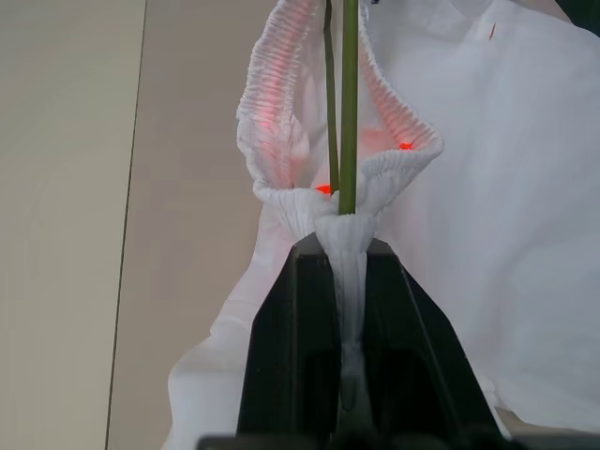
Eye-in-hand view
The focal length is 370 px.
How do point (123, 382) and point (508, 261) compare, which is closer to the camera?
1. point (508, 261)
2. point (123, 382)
1

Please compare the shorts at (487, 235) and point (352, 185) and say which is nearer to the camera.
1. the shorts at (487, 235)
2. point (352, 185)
2

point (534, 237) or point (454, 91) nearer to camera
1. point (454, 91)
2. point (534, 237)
2

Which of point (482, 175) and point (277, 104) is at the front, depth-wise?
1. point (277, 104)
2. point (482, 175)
1

